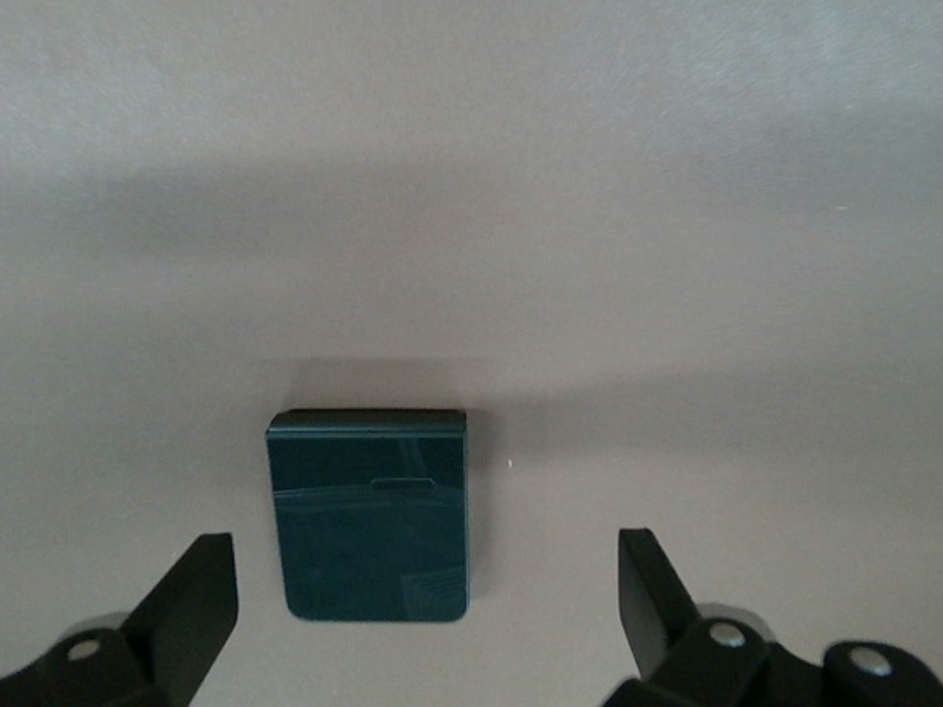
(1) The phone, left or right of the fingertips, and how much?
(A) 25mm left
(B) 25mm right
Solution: A
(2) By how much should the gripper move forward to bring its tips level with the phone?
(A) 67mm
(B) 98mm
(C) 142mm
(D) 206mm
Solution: A
